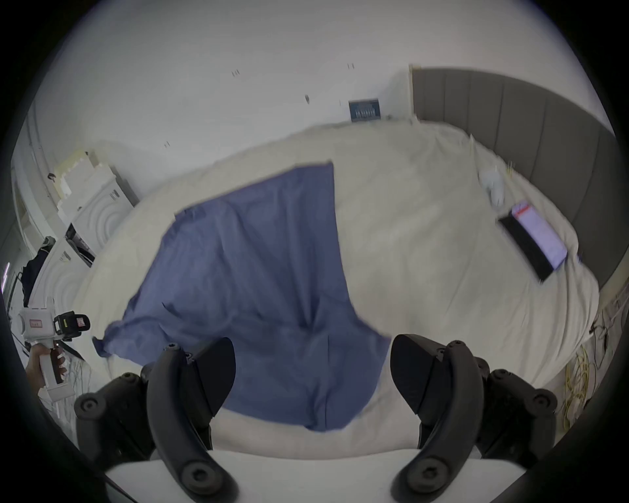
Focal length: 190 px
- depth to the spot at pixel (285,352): 210 mm
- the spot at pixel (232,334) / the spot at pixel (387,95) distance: 1247 mm
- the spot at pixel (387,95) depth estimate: 751 mm
